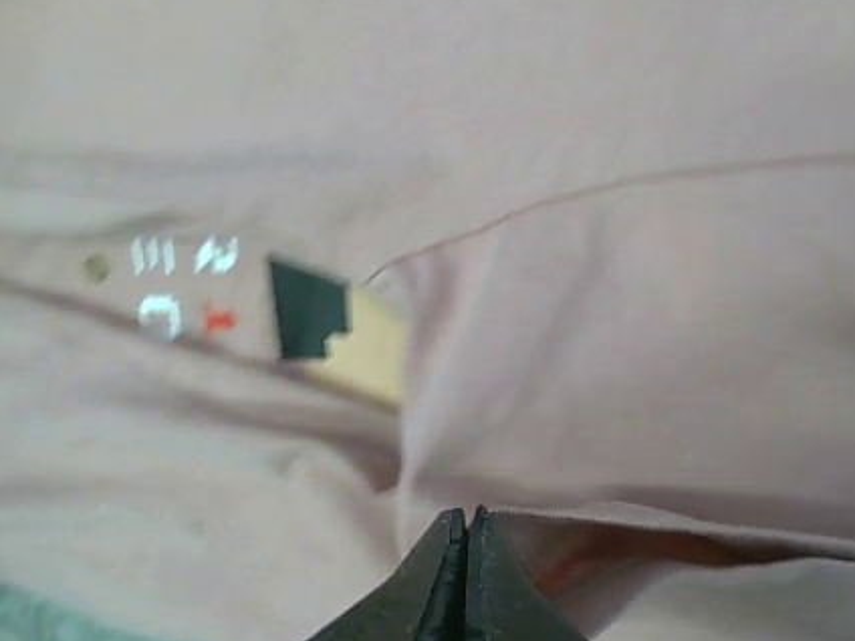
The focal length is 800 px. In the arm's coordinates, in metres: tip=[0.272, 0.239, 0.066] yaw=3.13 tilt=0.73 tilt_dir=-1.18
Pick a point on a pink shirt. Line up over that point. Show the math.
Pink shirt: pixel (745, 319)
Spot straight below the gripper: (528, 484)
Gap right in the picture ~ 0.045 m
Gap up in the picture ~ 0.039 m
Picture right, in the arm's axes = (cos(yaw), sin(yaw)) = (cos(3.13), sin(3.13)) = (-1.000, 0.012)
Picture up, in the arm's axes = (-sin(yaw), cos(yaw)) = (-0.012, -1.000)
Move = gap right * picture right + gap up * picture up = 0.045 * (-1.000, 0.012) + 0.039 * (-0.012, -1.000) = (-0.045, -0.038) m
Goal = tip + move = (0.272, 0.239) + (-0.045, -0.038) = (0.227, 0.201) m
Length of the move = sqrt((-0.045)**2 + (-0.038)**2) = 0.059 m
Lined up before moving (within 0.02 m)? 0.059 >= 0.02, so no
